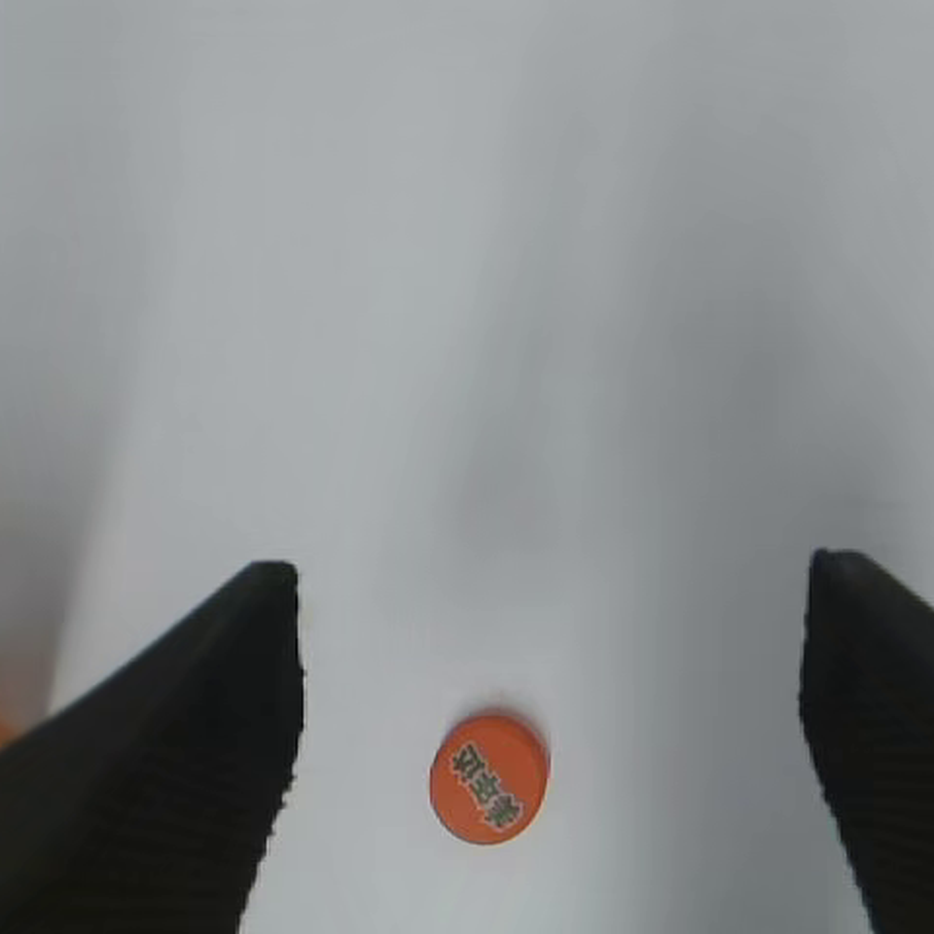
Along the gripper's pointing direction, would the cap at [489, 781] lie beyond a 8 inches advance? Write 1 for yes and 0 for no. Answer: 0
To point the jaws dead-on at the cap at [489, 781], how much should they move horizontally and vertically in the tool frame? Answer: 0.6 inches to the left; 4.2 inches down
